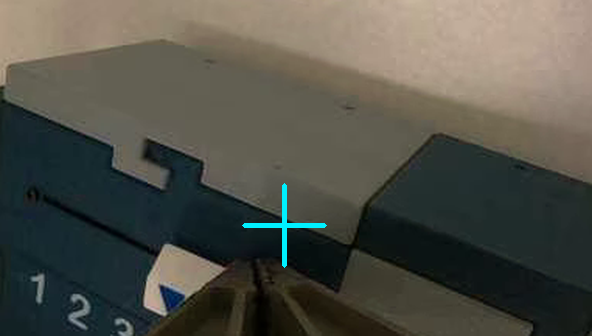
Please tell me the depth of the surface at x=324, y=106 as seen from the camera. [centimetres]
Maybe 19.8 cm.
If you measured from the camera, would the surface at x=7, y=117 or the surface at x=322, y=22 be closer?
The surface at x=7, y=117 is closer to the camera.
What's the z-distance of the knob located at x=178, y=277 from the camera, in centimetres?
I'd estimate 15.6 cm.
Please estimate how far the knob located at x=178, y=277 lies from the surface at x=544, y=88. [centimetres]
Looks like 12.0 cm.
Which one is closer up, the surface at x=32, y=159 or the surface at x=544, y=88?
The surface at x=32, y=159 sits closer.
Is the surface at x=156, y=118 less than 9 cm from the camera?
No
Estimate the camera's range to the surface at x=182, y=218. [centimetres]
Roughly 15.6 cm.
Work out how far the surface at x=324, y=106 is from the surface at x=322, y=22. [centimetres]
approx 3.8 cm
